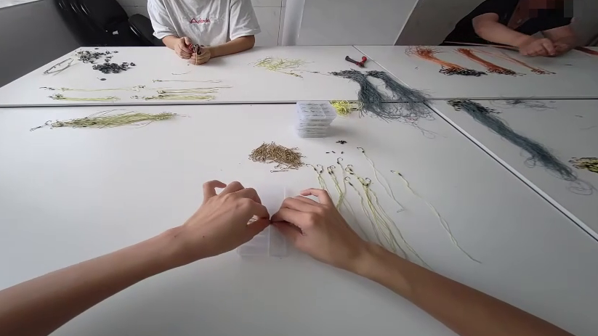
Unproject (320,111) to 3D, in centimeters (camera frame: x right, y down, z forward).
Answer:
(4.0, -14.9, 44.7)

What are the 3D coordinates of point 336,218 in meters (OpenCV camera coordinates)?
(0.043, 0.080, 0.316)

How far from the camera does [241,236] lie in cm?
28.0

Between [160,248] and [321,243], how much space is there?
6.82 inches

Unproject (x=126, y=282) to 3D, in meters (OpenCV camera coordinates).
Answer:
(-0.165, 0.144, 0.217)

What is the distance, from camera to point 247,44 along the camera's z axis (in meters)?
0.84

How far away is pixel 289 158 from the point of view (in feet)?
1.50

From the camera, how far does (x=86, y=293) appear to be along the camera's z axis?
20.6 cm

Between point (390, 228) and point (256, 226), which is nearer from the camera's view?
point (256, 226)

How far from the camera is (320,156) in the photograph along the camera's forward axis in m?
0.48

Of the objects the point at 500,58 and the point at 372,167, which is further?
the point at 500,58

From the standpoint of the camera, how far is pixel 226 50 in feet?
2.52

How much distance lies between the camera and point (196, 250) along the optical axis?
23.8 centimetres

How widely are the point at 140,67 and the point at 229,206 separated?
0.78m

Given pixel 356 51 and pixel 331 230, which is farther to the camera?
pixel 356 51

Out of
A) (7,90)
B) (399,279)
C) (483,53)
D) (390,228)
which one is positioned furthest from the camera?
(483,53)

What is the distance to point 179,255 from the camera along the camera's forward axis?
9.09 inches

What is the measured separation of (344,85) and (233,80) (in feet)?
1.12

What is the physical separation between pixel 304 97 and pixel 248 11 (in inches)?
23.11

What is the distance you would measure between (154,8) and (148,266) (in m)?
1.10

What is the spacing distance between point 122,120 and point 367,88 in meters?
0.68

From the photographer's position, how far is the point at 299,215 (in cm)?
30.1

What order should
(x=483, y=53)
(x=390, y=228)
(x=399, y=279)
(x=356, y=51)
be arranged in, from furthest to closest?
(x=483, y=53) > (x=356, y=51) > (x=390, y=228) > (x=399, y=279)
